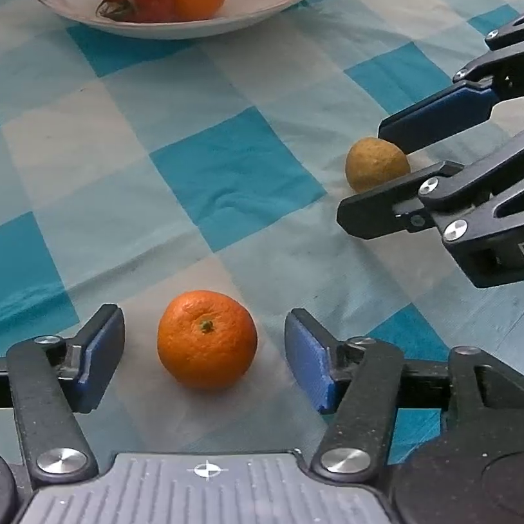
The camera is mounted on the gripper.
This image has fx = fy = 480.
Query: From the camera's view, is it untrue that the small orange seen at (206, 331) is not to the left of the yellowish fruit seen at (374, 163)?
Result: yes
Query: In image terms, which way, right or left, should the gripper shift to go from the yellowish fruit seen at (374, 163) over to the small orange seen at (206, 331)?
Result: left
